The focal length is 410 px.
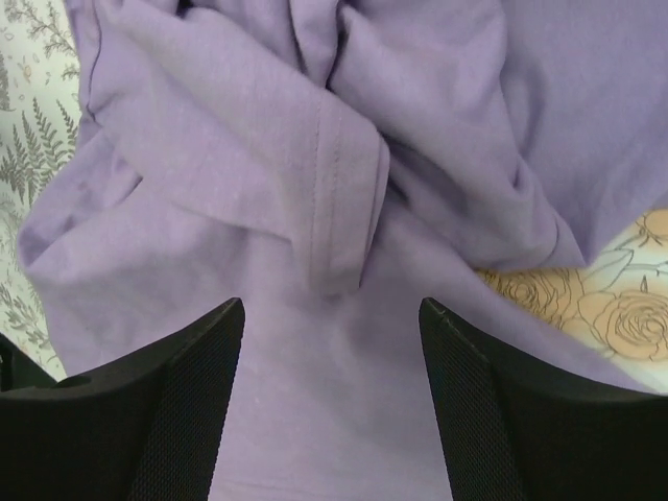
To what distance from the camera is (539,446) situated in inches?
2.46

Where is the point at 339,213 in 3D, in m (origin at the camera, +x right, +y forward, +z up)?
(0.002, 0.134, 0.014)

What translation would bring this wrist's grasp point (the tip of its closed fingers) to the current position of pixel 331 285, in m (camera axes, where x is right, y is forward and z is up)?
(0.000, 0.010, 0.007)

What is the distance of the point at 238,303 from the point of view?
0.141 metres

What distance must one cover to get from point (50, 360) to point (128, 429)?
0.354 metres

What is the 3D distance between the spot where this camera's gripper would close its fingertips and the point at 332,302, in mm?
49

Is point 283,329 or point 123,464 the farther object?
point 283,329

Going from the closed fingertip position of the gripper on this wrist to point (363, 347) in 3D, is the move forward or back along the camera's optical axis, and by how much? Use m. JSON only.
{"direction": "forward", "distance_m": 0.051}

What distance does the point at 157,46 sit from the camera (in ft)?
0.413

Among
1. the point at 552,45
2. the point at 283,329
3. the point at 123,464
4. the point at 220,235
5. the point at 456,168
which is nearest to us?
the point at 123,464

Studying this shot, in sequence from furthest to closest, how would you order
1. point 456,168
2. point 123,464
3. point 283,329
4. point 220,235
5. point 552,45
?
1. point 283,329
2. point 220,235
3. point 552,45
4. point 456,168
5. point 123,464

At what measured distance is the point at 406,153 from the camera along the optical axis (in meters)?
0.147

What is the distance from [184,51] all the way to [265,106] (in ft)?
0.099

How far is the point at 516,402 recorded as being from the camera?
0.232 feet

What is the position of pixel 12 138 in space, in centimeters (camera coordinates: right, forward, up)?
(-25.4, 31.9, 9.2)

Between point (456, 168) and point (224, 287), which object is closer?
point (456, 168)

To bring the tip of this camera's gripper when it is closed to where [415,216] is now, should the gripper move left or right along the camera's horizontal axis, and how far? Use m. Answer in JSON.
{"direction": "right", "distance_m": 0.033}

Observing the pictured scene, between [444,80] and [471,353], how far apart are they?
0.279 ft

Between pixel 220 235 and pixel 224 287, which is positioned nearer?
pixel 220 235

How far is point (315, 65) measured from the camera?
0.134 metres

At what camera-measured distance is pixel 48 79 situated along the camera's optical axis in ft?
0.936

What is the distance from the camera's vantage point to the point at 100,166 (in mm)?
237

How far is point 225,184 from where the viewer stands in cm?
17.1

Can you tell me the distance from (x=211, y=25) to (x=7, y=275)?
0.356 metres

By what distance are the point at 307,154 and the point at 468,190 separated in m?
0.052

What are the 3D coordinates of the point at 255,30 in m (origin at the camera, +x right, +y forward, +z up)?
(-0.026, 0.132, 0.073)

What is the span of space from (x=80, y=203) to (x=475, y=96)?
0.703ft
